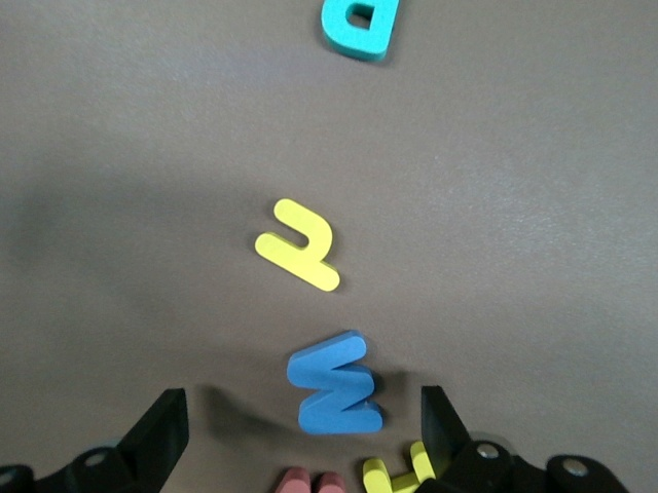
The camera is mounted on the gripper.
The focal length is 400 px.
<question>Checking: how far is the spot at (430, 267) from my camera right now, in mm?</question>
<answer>155 millimetres</answer>
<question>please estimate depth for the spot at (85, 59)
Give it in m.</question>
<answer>0.149 metres</answer>
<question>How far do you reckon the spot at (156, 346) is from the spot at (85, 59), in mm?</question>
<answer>114 millimetres</answer>
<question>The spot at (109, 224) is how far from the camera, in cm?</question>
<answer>15.4 centimetres</answer>
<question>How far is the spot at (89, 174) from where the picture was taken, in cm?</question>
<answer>15.3 centimetres</answer>
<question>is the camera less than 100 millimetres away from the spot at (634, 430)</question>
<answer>nope</answer>
